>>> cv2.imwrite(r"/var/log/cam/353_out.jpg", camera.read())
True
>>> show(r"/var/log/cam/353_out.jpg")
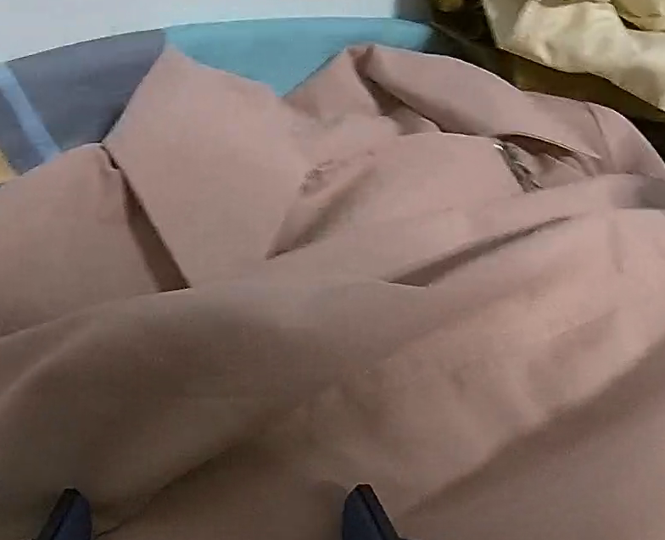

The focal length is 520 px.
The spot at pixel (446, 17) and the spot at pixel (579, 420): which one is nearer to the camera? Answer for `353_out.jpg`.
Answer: the spot at pixel (579, 420)
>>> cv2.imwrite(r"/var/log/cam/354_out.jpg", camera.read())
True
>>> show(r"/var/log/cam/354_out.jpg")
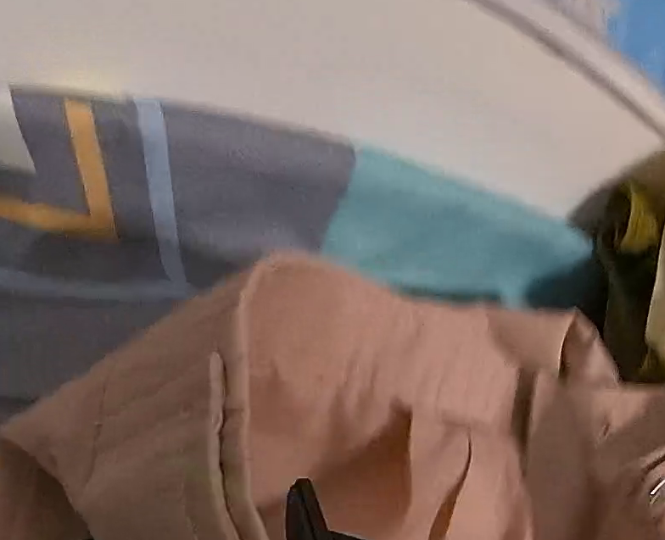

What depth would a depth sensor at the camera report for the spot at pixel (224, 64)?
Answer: ~20.0 cm
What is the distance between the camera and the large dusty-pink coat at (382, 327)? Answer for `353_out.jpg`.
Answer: ~12.5 cm
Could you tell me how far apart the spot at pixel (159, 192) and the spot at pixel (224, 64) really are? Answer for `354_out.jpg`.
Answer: ~6.3 cm
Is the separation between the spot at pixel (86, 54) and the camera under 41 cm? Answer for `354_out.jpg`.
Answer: yes
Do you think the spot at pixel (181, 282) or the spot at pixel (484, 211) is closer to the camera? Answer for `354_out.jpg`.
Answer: the spot at pixel (181, 282)
